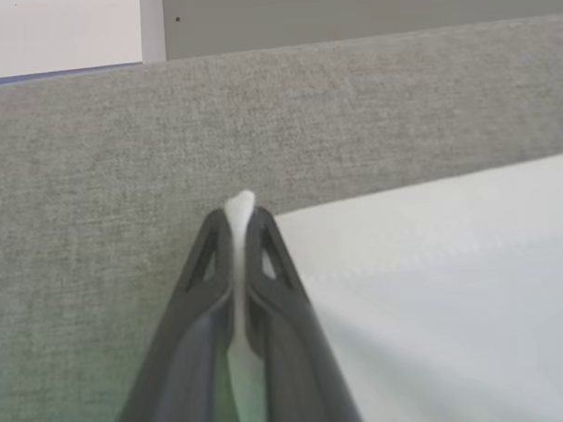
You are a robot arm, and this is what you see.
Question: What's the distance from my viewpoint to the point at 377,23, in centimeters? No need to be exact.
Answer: Looks like 49 centimeters.

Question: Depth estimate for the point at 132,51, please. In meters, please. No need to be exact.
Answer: Approximately 0.30 meters.

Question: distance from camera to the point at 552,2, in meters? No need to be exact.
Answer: 0.50 meters from the camera.

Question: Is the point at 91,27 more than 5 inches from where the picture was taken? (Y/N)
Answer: Y

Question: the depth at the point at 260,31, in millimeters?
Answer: I'd estimate 476 millimeters.

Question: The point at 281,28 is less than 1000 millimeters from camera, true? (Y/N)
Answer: Y

